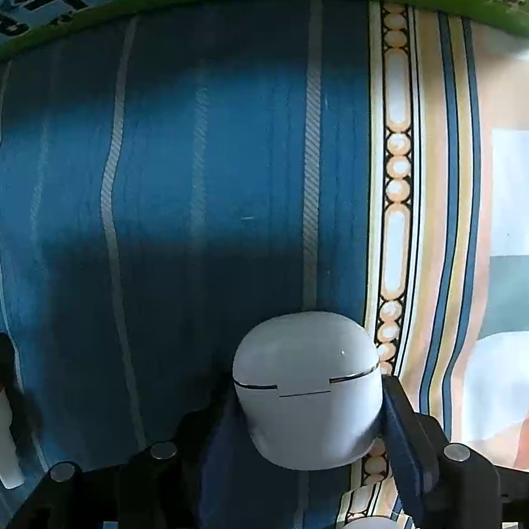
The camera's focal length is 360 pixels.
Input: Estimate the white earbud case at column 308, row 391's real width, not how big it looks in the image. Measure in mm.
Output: 41 millimeters.
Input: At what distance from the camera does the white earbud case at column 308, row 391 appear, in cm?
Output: 9.4 centimeters.
